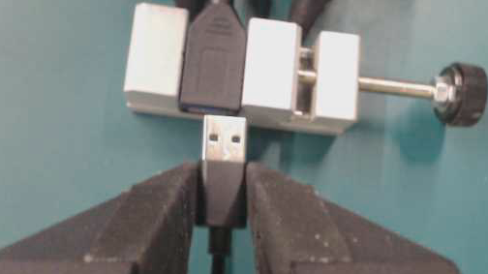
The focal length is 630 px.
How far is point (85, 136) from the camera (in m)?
0.18
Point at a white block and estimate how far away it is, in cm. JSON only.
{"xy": [153, 79], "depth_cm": 16.2}
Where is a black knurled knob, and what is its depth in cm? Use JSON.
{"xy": [469, 77], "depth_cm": 16.8}
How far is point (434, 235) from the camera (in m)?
0.19
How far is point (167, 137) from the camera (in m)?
0.18
